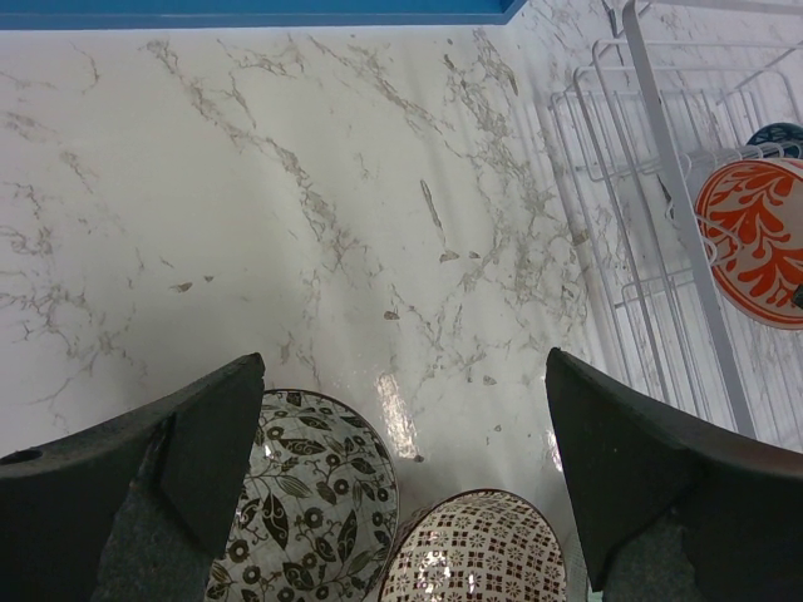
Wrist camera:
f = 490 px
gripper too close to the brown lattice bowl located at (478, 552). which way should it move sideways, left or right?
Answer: left
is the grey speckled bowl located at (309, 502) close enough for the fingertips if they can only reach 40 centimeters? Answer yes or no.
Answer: yes
